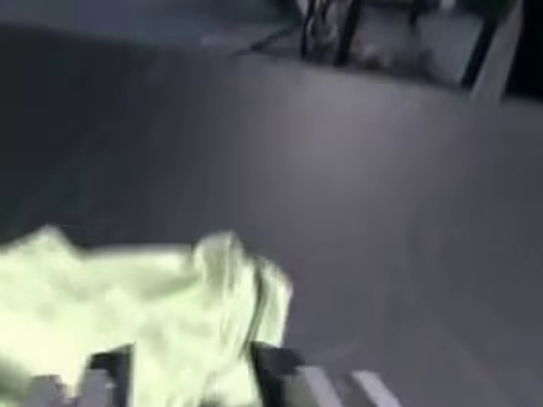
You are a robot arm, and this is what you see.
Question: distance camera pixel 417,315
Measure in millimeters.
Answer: 377

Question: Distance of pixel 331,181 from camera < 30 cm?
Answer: no

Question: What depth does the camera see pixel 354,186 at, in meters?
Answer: 0.479

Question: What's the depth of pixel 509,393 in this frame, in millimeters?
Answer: 340

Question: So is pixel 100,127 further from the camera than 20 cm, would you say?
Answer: yes

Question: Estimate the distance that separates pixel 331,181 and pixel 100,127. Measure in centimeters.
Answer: 19.7

